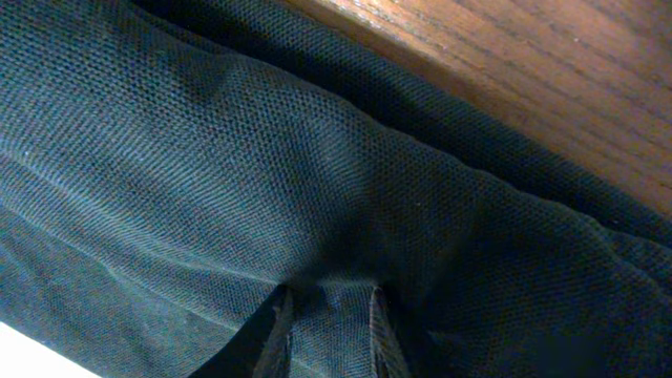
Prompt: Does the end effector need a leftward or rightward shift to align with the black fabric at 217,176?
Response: left

